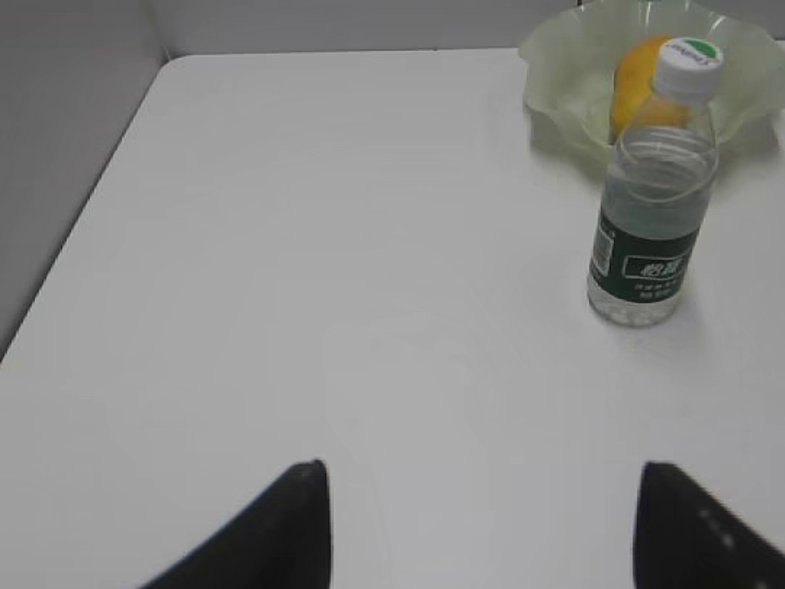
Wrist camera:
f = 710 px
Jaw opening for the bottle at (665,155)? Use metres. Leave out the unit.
0.054
